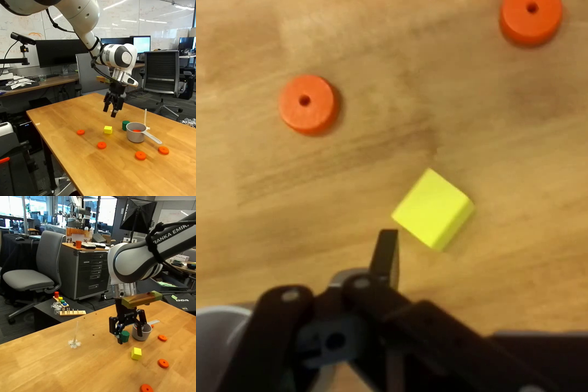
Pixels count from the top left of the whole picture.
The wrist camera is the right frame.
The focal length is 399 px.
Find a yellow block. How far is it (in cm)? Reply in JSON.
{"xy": [434, 209], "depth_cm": 21.3}
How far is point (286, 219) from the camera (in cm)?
25.0
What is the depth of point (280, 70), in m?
0.260
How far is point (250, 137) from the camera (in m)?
0.257
